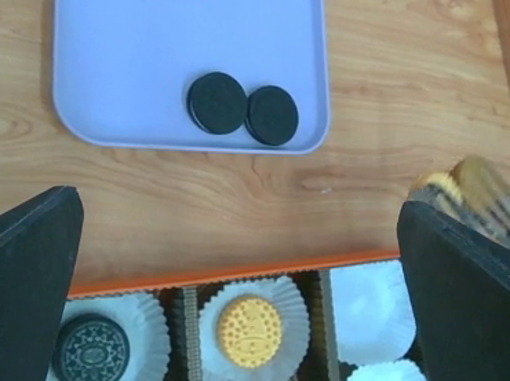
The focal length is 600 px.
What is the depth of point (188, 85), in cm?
43.8
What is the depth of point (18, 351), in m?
0.110
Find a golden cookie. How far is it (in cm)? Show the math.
Location: (248, 322)
Opposite edges: (249, 296), (249, 367)
Apparent span = 367 - 296 = 71 px
True span ≈ 4.8 cm
Depth = focal length · true span / apparent span = 600 · 4.8 / 71 = 40.6 cm
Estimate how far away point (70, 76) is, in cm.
39.7
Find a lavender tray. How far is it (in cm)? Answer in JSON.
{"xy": [146, 35], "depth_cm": 42.9}
